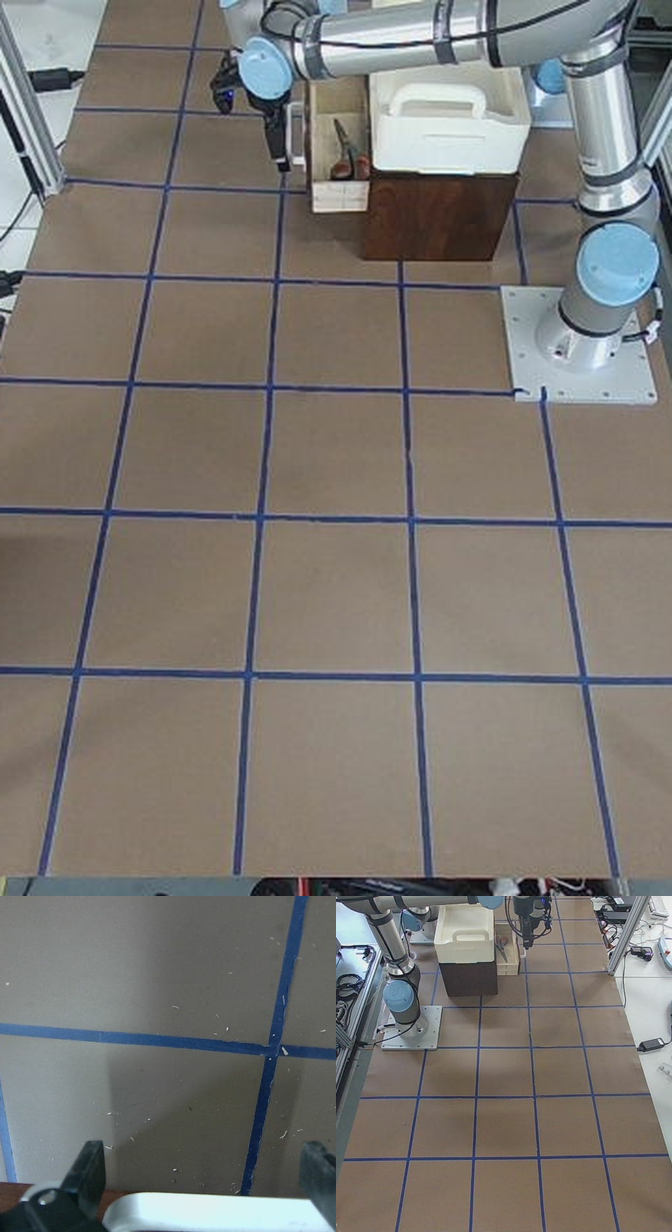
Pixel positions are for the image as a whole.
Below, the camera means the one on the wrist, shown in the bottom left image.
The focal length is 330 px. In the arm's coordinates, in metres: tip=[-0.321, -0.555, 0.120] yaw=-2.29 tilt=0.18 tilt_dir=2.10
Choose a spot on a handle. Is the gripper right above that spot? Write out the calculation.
Handle: pixel (229, 1211)
Going straight down, the gripper lands at: (203, 1056)
Gap right in the image ~ 0.014 m
Gap up in the image ~ -0.037 m
Image right, in the arm's axes = (cos(yaw), sin(yaw)) = (cos(-2.29), sin(-2.29)) = (-0.659, -0.752)
Image up, in the arm's axes = (-sin(yaw), cos(yaw)) = (0.752, -0.659)
Move = gap right * image right + gap up * image up = 0.014 * (-0.659, -0.752) + (-0.037) * (0.752, -0.659) = (-0.037, 0.014) m
Goal = tip + move = (-0.321, -0.555) + (-0.037, 0.014) = (-0.358, -0.541) m
Distance to move = sqrt((-0.037)**2 + 0.014**2) = 0.040 m
Lined up (within 0.02 m)? 0.040 >= 0.02, so no
